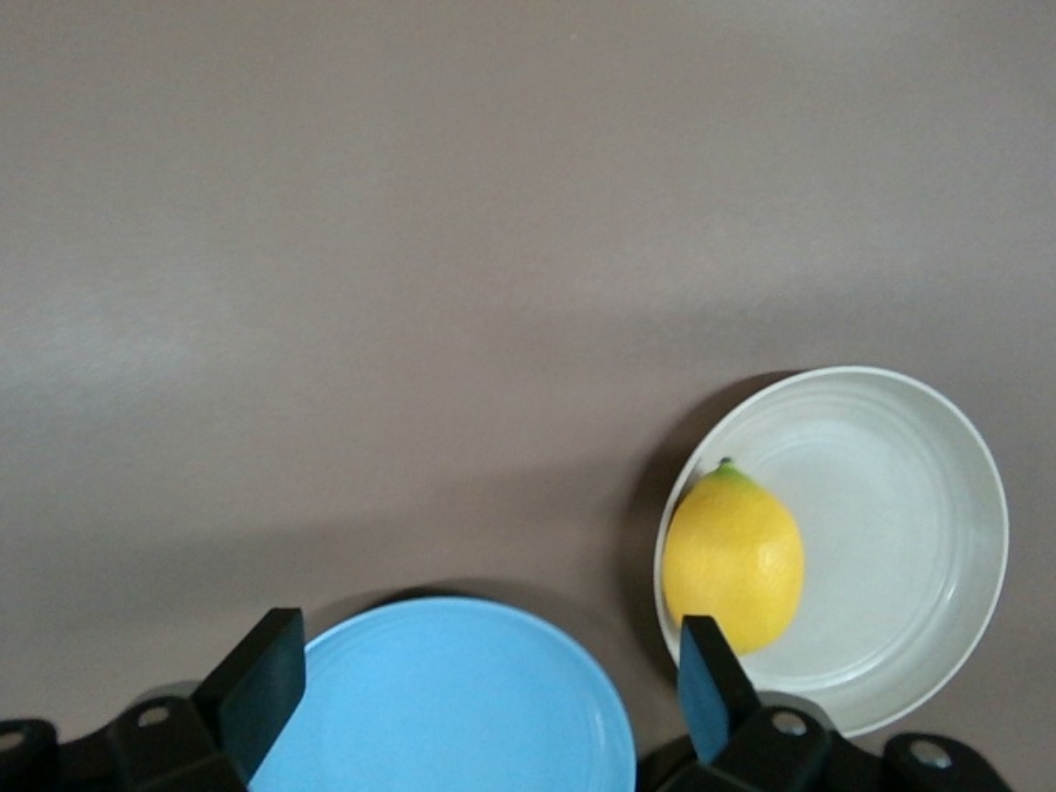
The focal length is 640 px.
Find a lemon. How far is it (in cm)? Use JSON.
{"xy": [735, 556], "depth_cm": 28.0}
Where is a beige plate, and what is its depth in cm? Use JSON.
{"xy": [924, 494], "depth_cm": 34.8}
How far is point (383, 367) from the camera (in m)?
0.307
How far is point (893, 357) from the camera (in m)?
0.347
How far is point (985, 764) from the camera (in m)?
0.096
